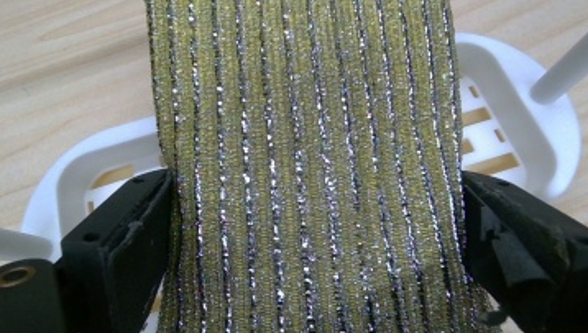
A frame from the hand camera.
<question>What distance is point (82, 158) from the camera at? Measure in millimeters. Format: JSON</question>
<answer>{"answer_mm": 110}</answer>
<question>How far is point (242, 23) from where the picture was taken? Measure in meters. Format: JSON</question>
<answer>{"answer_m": 0.09}</answer>
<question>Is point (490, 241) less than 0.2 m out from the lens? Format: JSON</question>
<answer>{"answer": true}</answer>
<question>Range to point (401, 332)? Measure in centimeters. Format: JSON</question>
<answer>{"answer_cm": 8}</answer>
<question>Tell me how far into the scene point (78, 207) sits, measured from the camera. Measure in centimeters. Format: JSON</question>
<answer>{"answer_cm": 11}</answer>
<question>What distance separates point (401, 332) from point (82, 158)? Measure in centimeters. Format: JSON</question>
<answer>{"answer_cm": 10}</answer>
